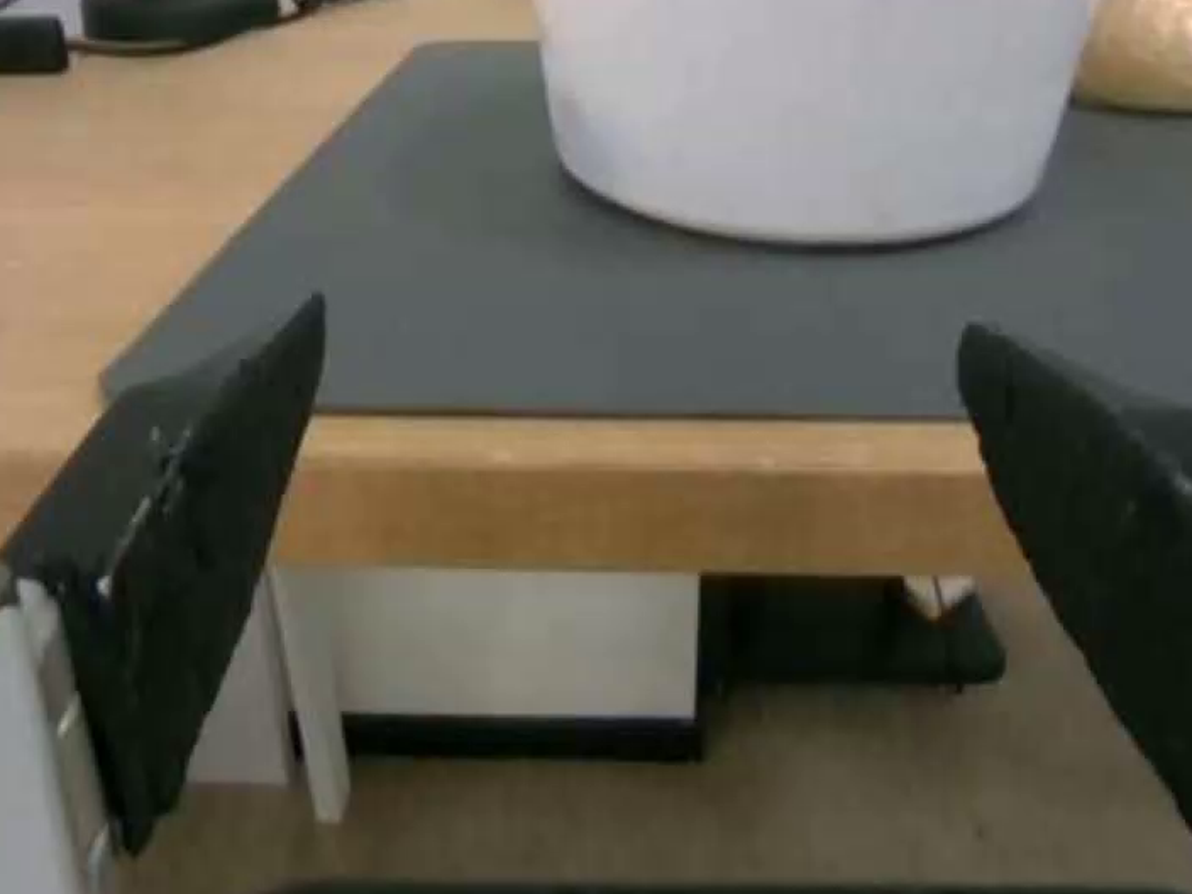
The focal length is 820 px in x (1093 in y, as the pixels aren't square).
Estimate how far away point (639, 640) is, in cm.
106.3
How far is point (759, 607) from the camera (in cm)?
128.3
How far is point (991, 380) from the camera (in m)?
0.12
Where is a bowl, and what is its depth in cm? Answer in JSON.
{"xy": [823, 22], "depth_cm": 23.6}
